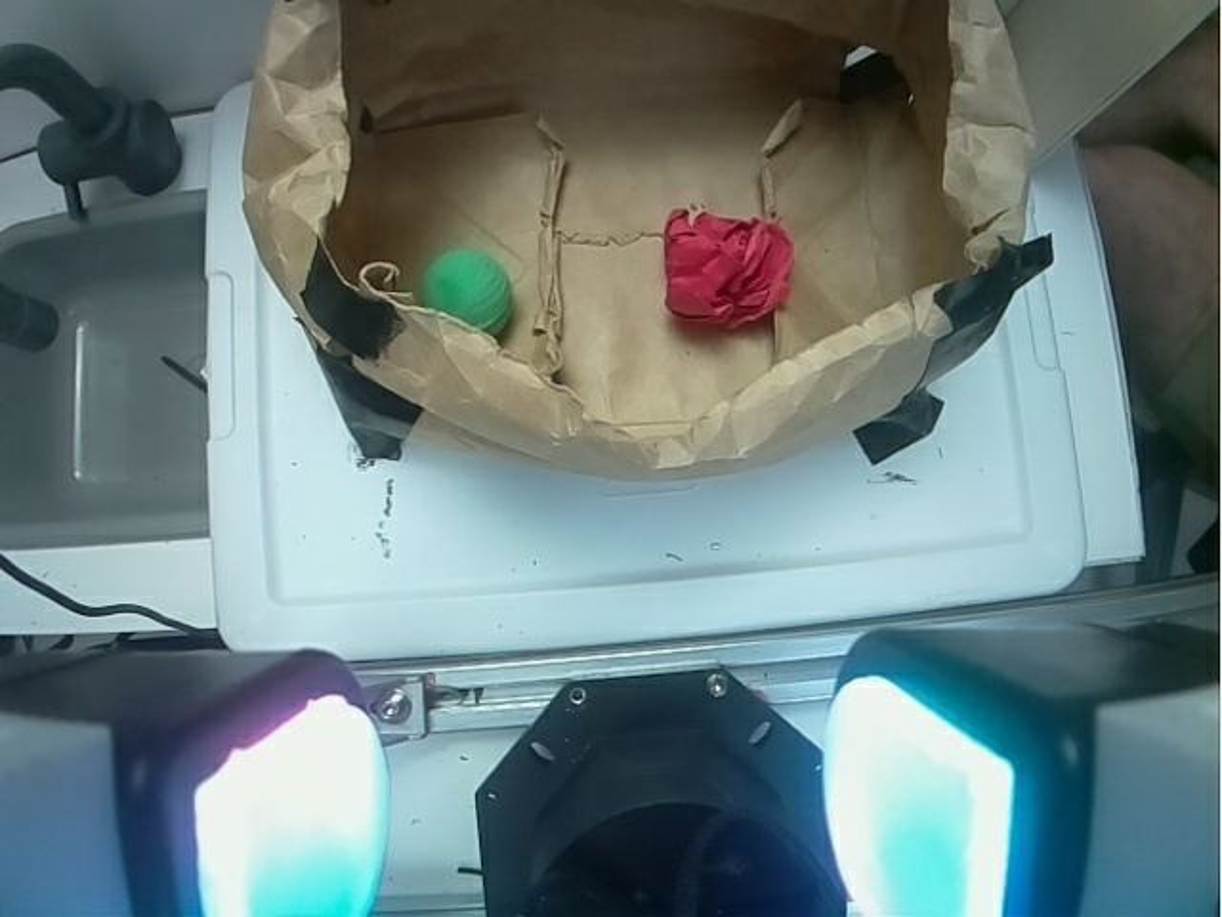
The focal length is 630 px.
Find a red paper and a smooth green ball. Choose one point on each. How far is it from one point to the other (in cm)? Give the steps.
Red paper: pixel (726, 268), depth ≈ 26.5 cm
Smooth green ball: pixel (468, 287), depth ≈ 28.2 cm
Offset in the image plane ≈ 11.2 cm
Depth offset = 28.2 - 26.5 = 1.7 cm
Straight-line distance = sqrt(offset in the image plane^2 + depth offset^2) = sqrt(11.2^2 + 1.7^2) = 11.3 cm
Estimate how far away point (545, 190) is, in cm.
30.2
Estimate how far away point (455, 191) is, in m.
0.304
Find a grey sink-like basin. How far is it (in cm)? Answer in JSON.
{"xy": [96, 383], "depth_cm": 31.3}
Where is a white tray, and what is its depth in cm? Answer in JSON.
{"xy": [631, 554], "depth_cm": 28.7}
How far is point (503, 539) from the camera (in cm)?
28.9
